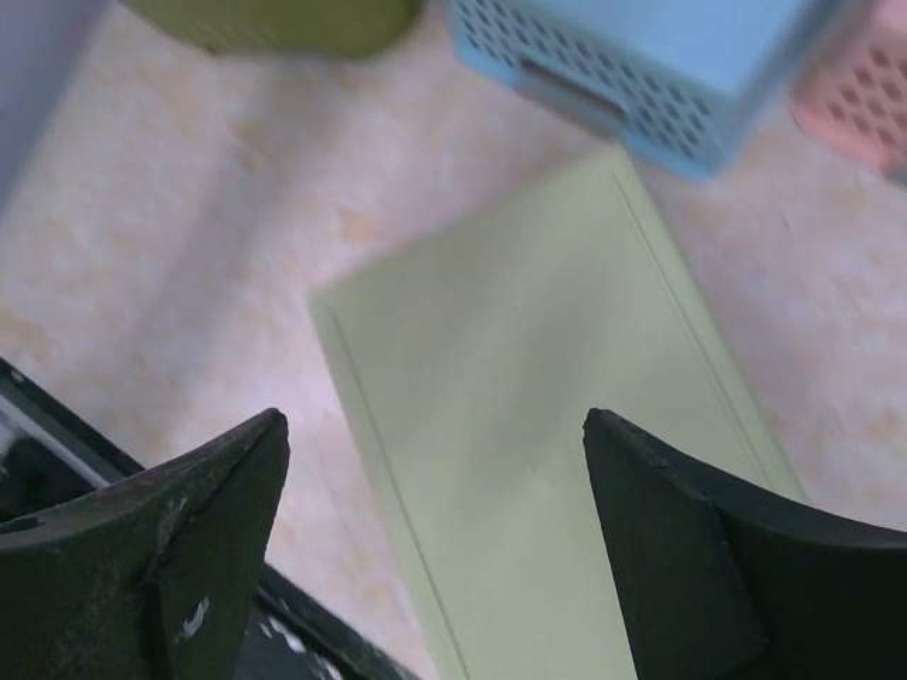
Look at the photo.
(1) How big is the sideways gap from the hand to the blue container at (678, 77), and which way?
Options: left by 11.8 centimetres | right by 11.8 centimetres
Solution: right by 11.8 centimetres
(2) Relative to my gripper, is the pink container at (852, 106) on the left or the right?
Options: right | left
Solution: right
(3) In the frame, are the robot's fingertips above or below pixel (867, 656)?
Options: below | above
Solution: above
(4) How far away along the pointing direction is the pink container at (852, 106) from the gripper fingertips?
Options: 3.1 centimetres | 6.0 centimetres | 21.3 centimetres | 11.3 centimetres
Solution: 21.3 centimetres
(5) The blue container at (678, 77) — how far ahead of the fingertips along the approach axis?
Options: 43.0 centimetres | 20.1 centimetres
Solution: 20.1 centimetres
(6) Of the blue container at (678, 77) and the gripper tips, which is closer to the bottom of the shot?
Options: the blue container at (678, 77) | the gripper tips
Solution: the gripper tips
